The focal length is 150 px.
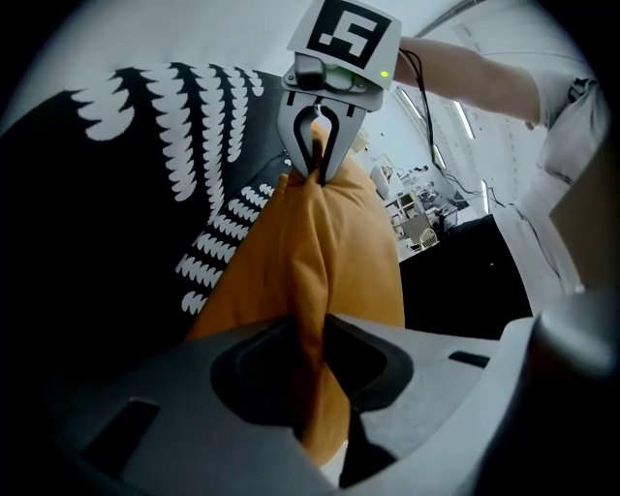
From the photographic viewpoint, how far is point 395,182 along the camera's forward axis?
3508 mm

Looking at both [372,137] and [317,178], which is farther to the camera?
[372,137]

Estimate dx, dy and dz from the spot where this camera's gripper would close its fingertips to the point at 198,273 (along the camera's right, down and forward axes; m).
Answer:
(-0.249, 0.007, 0.160)

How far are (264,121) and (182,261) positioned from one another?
377 mm

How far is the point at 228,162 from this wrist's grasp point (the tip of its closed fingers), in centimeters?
31.3

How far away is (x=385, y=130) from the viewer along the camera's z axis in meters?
4.022

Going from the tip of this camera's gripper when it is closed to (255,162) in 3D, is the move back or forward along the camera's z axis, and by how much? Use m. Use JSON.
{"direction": "forward", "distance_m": 0.274}

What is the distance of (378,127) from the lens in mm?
4053

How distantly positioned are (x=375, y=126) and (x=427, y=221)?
4078mm

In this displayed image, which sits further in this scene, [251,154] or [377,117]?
[377,117]

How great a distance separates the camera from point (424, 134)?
11.561 feet

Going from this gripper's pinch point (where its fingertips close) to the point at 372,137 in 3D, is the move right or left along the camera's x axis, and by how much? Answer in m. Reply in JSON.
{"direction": "right", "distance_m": 2.242}

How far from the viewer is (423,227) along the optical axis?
2.530m

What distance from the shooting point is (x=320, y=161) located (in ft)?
0.562

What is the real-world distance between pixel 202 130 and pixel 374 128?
615.7 cm

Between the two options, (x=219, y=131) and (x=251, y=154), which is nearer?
(x=219, y=131)

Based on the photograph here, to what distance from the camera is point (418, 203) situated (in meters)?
2.475

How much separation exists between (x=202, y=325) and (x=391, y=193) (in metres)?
4.227

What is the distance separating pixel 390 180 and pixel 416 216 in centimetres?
139.5

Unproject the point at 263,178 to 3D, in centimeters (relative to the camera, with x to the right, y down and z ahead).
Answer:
(-16.3, -24.1, 48.6)

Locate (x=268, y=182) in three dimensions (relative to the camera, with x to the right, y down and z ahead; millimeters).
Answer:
(-147, -229, 495)

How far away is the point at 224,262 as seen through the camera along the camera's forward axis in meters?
0.311

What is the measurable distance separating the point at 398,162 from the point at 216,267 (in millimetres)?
6011

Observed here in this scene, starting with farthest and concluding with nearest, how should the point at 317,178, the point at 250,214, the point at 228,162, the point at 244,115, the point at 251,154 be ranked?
the point at 250,214
the point at 251,154
the point at 228,162
the point at 244,115
the point at 317,178

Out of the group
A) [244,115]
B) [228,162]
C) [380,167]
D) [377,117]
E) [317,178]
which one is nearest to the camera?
[317,178]

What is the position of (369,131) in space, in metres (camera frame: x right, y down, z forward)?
(2.146, -4.098, 4.223)

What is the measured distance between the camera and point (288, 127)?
134 mm
